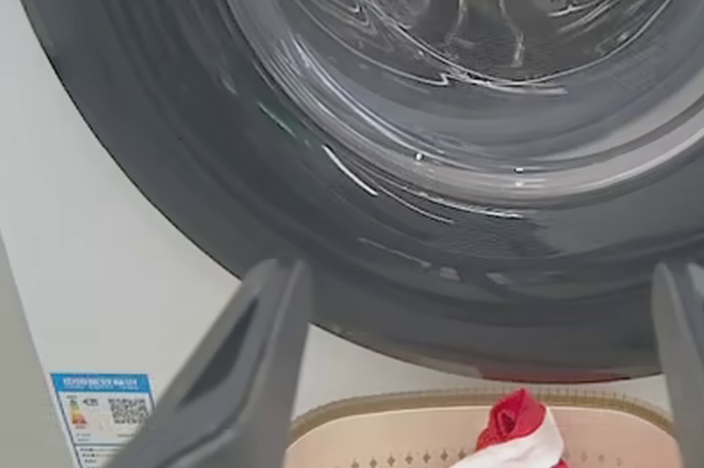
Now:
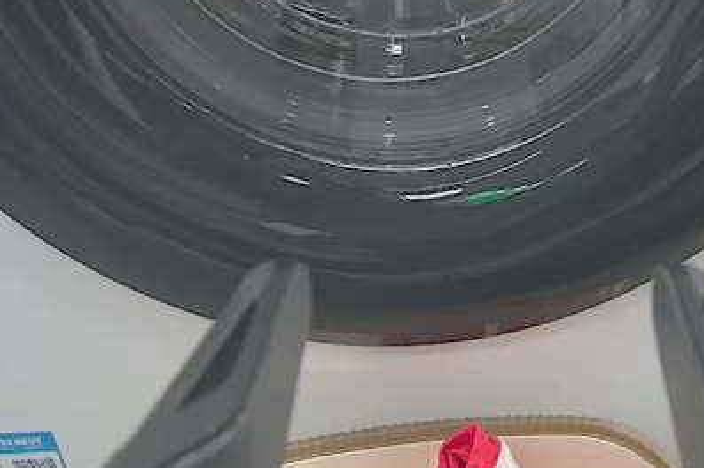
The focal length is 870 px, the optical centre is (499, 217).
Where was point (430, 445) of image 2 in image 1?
[479, 408]
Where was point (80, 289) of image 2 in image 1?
[187, 250]
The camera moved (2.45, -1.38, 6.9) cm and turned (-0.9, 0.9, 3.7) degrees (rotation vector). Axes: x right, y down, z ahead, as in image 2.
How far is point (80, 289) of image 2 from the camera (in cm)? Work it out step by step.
Match in image 1: (187, 250)
Lens distortion: small
Corrected for the turn = (187, 250) rotated by (0.9, -0.9, -3.7) degrees = (174, 257)
Parallax in x = 174 - 80 = 94 px
Pixels from centre = 174 - 499 = -325 px
Depth = (focal length · move right - pixels from centre · move ahead) / parallax = (870 · 2.45 - (-325) · 6.9) / 94 = (2131.5 - (-2242.5)) / 94 = 4374 / 94 = 46.5 cm
